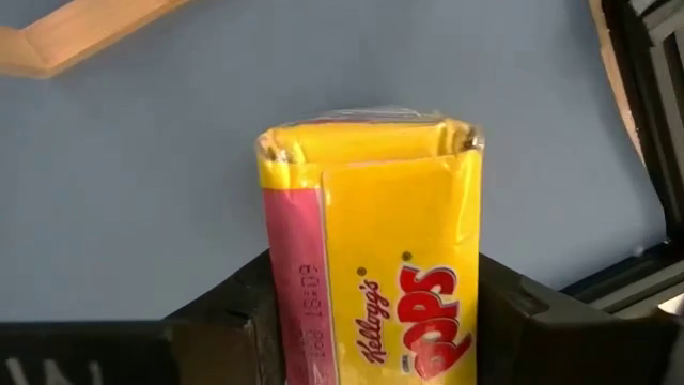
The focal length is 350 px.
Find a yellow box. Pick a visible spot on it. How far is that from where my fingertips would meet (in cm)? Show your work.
Where the fingertips would meet: at (373, 249), depth: about 10.9 cm
Yellow box: at (373, 257), depth: about 6.4 cm
Ahead = object depth - fingertip depth = 6.4 - 10.9 = -4.5 cm
Right of the fingertips: about -0.4 cm
Down from the fingertips: about -0.6 cm
Distance = sqrt(ahead^2 + right^2 + down^2) = sqrt((-4.5)^2 + (-0.4)^2 + (-0.6)^2) = 4.6 cm
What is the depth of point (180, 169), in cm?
18.9
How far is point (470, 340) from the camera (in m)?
0.069
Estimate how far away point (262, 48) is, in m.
0.178
